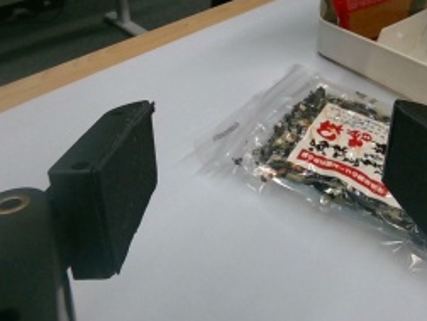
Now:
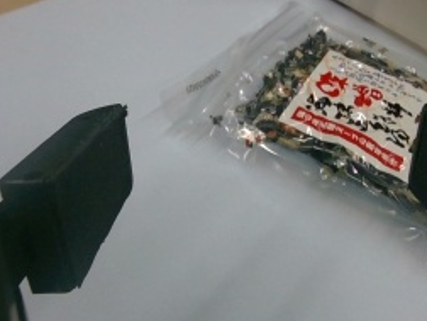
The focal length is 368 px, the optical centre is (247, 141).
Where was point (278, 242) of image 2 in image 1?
[289, 254]
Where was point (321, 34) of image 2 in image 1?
[320, 90]
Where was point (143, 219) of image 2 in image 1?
[182, 239]
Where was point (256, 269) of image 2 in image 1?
[272, 275]
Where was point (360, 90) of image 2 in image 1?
[353, 134]
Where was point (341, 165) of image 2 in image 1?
[337, 193]
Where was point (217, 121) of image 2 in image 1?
[238, 162]
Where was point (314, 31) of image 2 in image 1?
[315, 88]
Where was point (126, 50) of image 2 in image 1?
[163, 108]
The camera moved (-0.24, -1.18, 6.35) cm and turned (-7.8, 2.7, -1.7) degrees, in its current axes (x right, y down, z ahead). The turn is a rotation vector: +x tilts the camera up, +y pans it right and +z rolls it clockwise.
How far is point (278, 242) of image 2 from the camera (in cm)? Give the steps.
In image 1: (289, 254)
Lens distortion: small
Corrected for the turn = (289, 254) rotated by (7.8, -2.7, 1.7) degrees = (268, 202)
Parallax in y = 202 - 242 = -40 px
Pixels from centre = 202 - 141 = 61 px
Depth = (focal length × move down - pixels from centre × move ahead) / parallax = (368 × (-1.18) - 61 × 6.35) / (-40) = (-434.24 - 387.35) / (-40) = -821.59 / (-40) = 20.5 cm
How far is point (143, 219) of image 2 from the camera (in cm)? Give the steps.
In image 1: (182, 239)
Lens distortion: small
Corrected for the turn = (182, 239) rotated by (7.8, -2.7, 1.7) degrees = (164, 185)
Parallax in y = 185 - 219 = -34 px
Pixels from centre = 185 - 141 = 44 px
Depth = (focal length × move down - pixels from centre × move ahead) / parallax = (368 × (-1.18) - 44 × 6.35) / (-34) = (-434.24 - 279.4) / (-34) = -713.64 / (-34) = 21.0 cm
